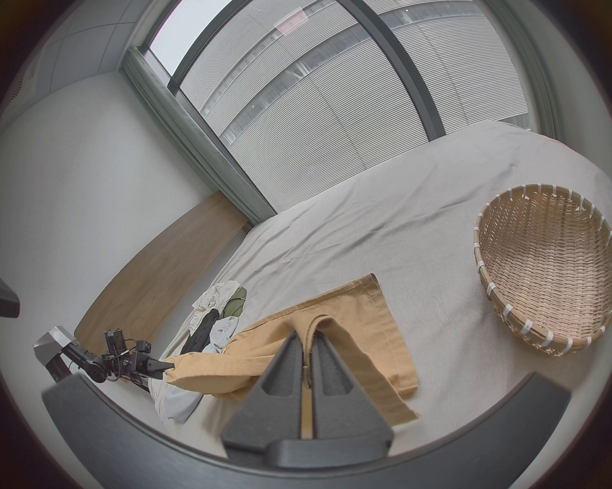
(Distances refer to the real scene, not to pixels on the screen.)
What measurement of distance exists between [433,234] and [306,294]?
344 millimetres

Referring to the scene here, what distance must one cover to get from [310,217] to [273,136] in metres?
0.764

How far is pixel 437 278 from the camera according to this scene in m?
0.242

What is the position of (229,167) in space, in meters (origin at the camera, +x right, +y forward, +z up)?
(-0.600, 1.174, 0.615)

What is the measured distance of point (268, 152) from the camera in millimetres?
1181

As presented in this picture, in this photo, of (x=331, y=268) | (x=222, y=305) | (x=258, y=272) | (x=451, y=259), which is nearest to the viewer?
(x=451, y=259)

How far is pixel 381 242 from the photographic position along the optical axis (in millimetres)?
402

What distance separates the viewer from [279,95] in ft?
2.936

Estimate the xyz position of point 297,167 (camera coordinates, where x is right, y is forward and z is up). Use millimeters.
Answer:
(-58, 1204, 596)

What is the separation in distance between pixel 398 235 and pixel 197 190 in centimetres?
151.0

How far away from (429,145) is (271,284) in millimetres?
1058

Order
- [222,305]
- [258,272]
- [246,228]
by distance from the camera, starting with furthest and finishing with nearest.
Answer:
1. [246,228]
2. [258,272]
3. [222,305]

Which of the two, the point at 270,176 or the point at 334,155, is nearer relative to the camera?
the point at 334,155

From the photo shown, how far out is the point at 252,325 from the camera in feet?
1.460

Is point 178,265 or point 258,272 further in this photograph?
point 178,265

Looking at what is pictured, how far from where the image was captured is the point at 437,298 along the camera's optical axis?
0.220m

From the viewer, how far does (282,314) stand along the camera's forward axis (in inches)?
16.10

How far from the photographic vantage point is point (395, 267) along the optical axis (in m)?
0.322

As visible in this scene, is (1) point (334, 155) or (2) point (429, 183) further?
(1) point (334, 155)

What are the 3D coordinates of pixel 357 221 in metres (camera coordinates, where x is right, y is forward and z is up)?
(0.179, 0.544, 0.081)

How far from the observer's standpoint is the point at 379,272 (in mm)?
339

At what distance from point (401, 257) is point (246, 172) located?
140.7cm

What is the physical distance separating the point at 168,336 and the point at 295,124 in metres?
1.600
